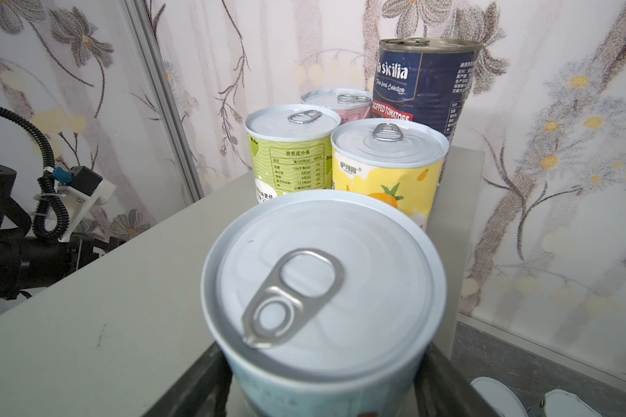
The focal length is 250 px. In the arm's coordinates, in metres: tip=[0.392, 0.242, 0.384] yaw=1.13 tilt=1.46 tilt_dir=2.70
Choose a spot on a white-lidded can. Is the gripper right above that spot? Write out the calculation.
White-lidded can: at (324, 228)
Going straight down, the gripper lands at: (318, 350)
Error right in the image ≈ 0.003 m
Error up in the image ≈ 0.021 m
Image right, in the arm's axes = (cos(yaw), sin(yaw)) = (cos(1.13), sin(1.13)) = (0.427, 0.904)
Image up, in the arm's axes = (-sin(yaw), cos(yaw)) = (-0.904, 0.427)
Move = error right × image right + error up × image up = 0.003 × (0.427, 0.904) + 0.021 × (-0.904, 0.427) = (-0.018, 0.012) m
Goal = tip + move = (0.392, 0.242) + (-0.018, 0.012) = (0.374, 0.254) m
Length of the move = √((-0.018)² + 0.012²) = 0.022 m
Lined up (within 0.02 m)? 0.022 ≥ 0.02, so no
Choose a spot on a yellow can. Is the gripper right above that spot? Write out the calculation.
Yellow can: at (387, 156)
Going straight down, the gripper lands at: (318, 350)
Error right in the image ≈ 0.043 m
Error up in the image ≈ 0.088 m
Image right, in the arm's axes = (cos(yaw), sin(yaw)) = (cos(1.13), sin(1.13)) = (0.427, 0.904)
Image up, in the arm's axes = (-sin(yaw), cos(yaw)) = (-0.904, 0.427)
Move = error right × image right + error up × image up = 0.043 × (0.427, 0.904) + 0.088 × (-0.904, 0.427) = (-0.061, 0.076) m
Goal = tip + move = (0.392, 0.242) + (-0.061, 0.076) = (0.331, 0.318) m
Length of the move = √((-0.061)² + 0.076²) = 0.097 m
Lined up (within 0.02 m)? 0.097 ≥ 0.02, so no
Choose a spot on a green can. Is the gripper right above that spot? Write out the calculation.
Green can: at (288, 131)
Going straight down, the gripper lands at: (318, 350)
Error right in the image ≈ -0.020 m
Error up in the image ≈ 0.132 m
Image right, in the arm's axes = (cos(yaw), sin(yaw)) = (cos(1.13), sin(1.13)) = (0.427, 0.904)
Image up, in the arm's axes = (-sin(yaw), cos(yaw)) = (-0.904, 0.427)
Move = error right × image right + error up × image up = -0.020 × (0.427, 0.904) + 0.132 × (-0.904, 0.427) = (-0.128, 0.038) m
Goal = tip + move = (0.392, 0.242) + (-0.128, 0.038) = (0.264, 0.280) m
Length of the move = √((-0.128)² + 0.038²) = 0.134 m
Lined up (within 0.02 m)? 0.134 ≥ 0.02, so no
